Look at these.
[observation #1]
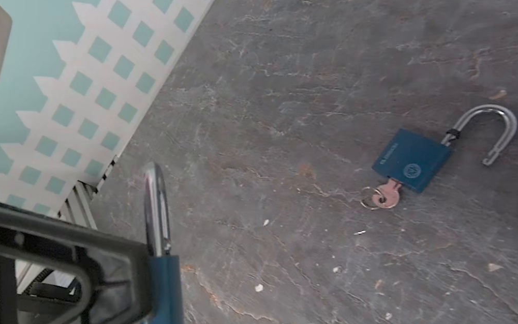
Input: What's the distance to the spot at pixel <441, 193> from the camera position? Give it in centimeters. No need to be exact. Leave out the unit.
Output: 29
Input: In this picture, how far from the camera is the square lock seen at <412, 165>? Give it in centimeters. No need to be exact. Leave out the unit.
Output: 29
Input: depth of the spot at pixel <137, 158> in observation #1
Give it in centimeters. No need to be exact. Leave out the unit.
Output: 52
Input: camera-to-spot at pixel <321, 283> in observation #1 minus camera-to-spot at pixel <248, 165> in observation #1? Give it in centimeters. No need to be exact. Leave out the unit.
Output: -9
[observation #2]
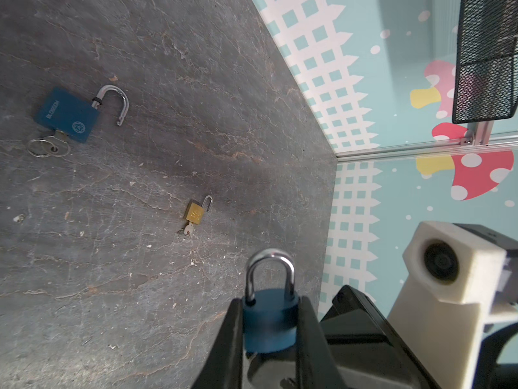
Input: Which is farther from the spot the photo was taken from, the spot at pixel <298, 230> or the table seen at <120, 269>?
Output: spot at pixel <298, 230>
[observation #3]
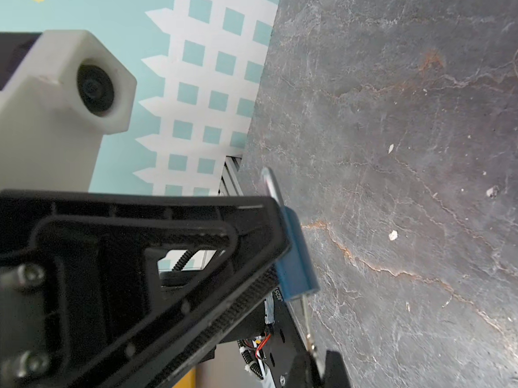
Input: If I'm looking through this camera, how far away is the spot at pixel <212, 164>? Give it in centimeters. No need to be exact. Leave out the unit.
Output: 61
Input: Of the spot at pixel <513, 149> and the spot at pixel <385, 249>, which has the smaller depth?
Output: spot at pixel <513, 149>
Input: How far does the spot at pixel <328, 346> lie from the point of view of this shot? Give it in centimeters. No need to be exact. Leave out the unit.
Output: 26
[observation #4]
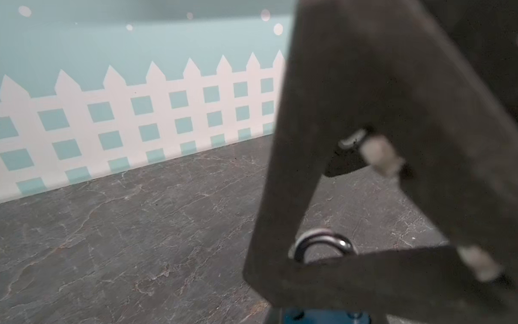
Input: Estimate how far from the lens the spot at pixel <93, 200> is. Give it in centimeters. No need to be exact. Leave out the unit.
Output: 51
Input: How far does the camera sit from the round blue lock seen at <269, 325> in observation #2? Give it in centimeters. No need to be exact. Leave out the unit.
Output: 8
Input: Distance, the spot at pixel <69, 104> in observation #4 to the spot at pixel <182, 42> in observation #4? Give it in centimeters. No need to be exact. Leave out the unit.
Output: 20
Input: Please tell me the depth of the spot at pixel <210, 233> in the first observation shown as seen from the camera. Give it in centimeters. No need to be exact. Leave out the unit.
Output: 39
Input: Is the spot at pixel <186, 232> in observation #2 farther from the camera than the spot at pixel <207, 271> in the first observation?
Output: no
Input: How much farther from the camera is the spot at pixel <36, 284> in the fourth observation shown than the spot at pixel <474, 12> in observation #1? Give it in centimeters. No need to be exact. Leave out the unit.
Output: 7
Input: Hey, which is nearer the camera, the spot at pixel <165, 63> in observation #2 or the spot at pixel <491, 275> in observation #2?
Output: spot at pixel <491, 275> in observation #2
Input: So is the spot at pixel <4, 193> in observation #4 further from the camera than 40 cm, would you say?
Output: yes
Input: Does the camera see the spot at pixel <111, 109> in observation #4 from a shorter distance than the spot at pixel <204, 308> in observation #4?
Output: no
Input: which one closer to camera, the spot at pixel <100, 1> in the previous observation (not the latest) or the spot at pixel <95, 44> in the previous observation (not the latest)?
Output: spot at pixel <95, 44> in the previous observation (not the latest)
